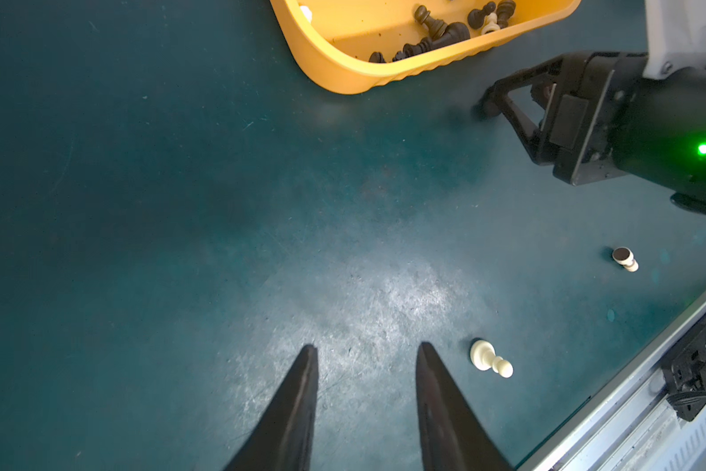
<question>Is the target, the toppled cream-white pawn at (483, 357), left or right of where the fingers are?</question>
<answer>right</answer>
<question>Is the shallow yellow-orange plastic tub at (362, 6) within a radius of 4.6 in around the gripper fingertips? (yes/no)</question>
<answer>no</answer>
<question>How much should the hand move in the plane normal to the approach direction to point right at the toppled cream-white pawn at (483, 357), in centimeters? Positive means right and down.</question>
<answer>9.4, 12.7</answer>
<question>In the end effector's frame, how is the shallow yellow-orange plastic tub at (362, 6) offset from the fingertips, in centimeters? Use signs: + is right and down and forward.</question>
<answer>-0.3, -10.8, 20.6</answer>
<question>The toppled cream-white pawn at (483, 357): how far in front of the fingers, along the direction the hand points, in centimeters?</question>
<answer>9.8</answer>
